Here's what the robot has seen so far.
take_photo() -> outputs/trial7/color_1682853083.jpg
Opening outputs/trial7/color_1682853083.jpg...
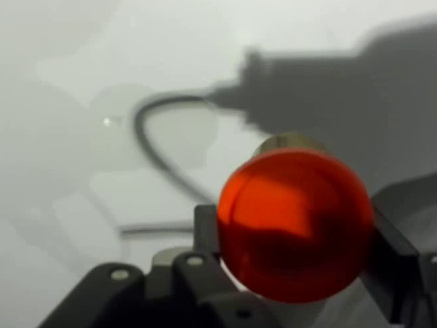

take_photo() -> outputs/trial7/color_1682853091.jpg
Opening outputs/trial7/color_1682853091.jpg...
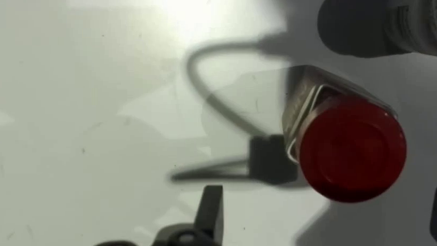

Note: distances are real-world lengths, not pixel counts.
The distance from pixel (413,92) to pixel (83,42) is 21.6 centimeters.
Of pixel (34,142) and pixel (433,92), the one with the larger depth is pixel (34,142).
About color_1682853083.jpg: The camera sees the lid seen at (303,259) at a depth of 15.7 centimeters.
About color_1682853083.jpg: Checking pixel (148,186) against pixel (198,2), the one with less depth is pixel (198,2).
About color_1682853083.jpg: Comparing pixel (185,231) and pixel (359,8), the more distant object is pixel (185,231).
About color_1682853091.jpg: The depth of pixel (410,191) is 26.1 centimeters.
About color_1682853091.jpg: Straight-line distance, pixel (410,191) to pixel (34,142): 26.7 centimeters.
